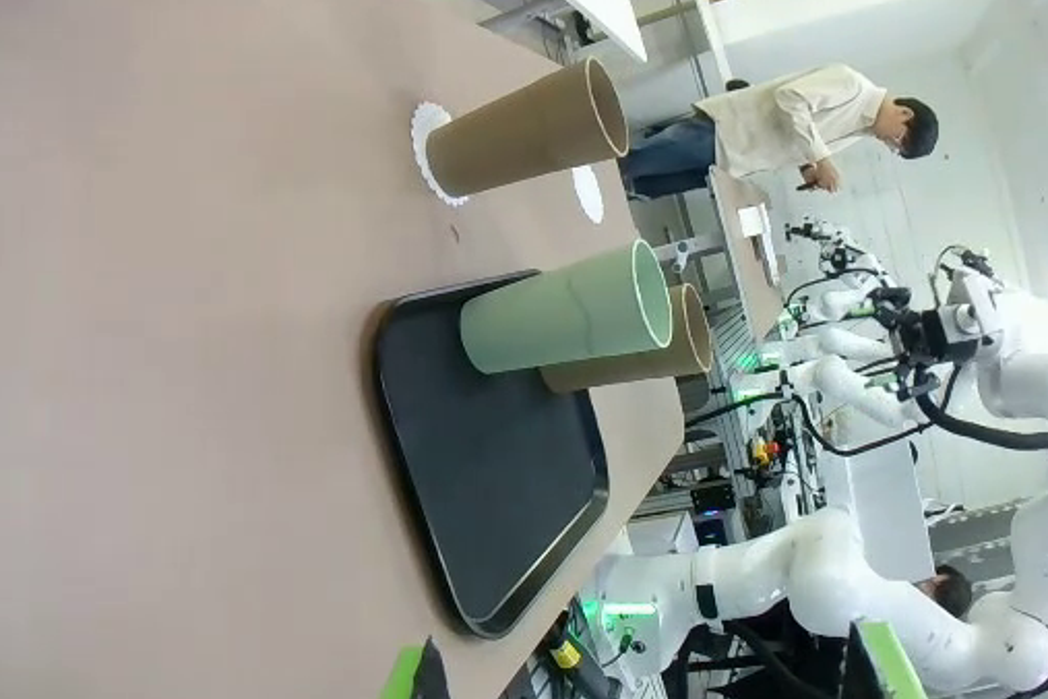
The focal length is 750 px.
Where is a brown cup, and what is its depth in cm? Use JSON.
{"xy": [557, 123], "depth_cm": 55.9}
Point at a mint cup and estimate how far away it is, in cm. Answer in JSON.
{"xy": [604, 307], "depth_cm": 54.8}
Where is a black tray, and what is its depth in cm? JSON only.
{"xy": [497, 453], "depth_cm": 62.1}
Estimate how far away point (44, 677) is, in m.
0.222
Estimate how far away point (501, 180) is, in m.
0.617
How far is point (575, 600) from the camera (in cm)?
102.3
